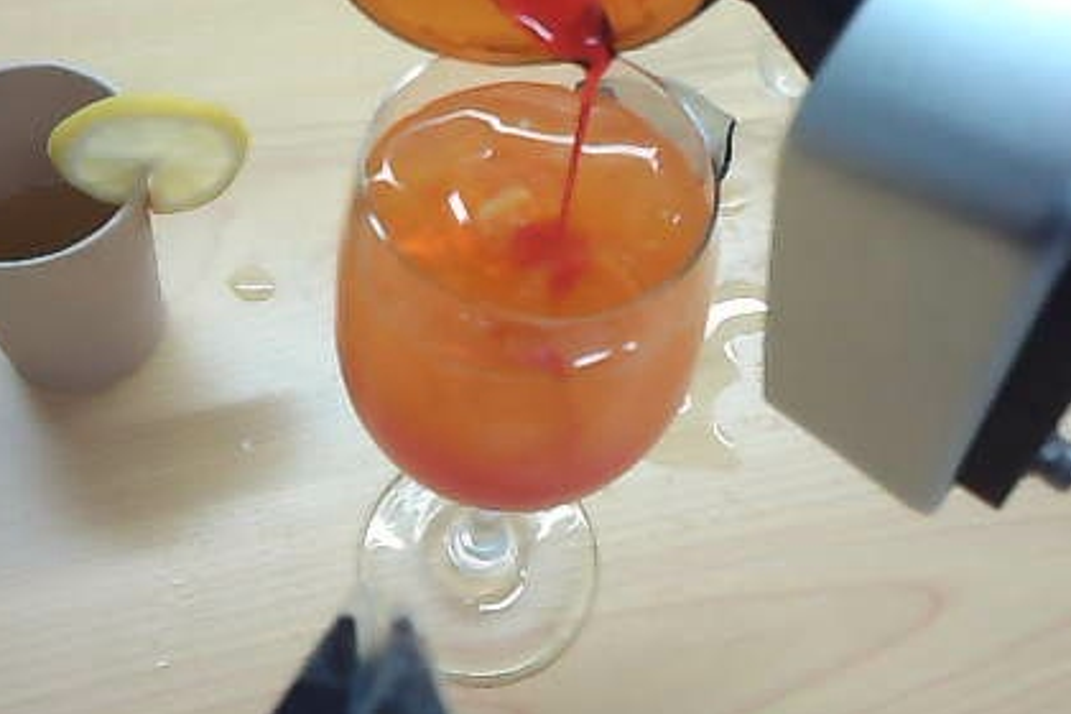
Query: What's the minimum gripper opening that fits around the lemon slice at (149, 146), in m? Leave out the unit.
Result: 0.053
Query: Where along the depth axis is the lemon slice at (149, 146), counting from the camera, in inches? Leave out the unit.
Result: 12.8
